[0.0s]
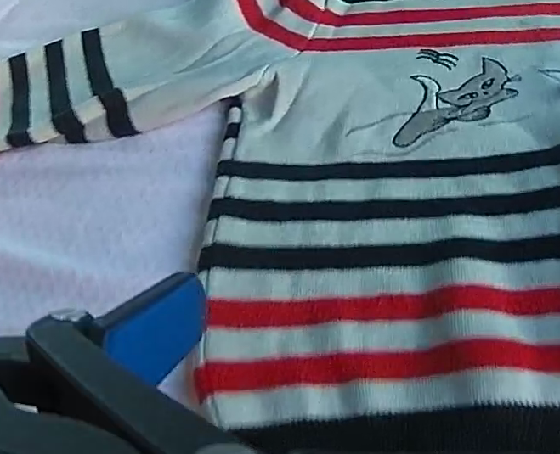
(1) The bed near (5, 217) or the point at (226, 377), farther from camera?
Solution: bed near (5, 217)
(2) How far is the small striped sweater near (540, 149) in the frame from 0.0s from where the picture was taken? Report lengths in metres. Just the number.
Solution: 0.364
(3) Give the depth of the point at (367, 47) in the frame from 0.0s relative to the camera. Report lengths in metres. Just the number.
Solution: 0.460
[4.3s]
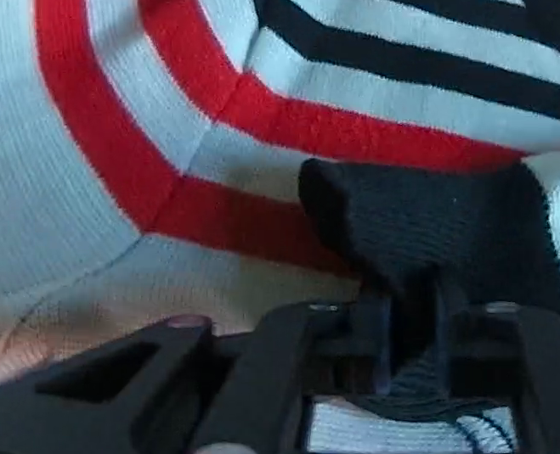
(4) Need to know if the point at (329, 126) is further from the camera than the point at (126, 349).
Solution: yes
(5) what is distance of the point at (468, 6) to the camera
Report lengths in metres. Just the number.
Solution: 0.231
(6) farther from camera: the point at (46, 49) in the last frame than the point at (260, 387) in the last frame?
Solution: yes
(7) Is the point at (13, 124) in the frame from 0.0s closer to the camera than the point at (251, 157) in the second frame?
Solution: no
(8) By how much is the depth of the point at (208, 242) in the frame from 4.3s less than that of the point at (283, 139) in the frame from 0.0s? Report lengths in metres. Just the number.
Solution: 0.250
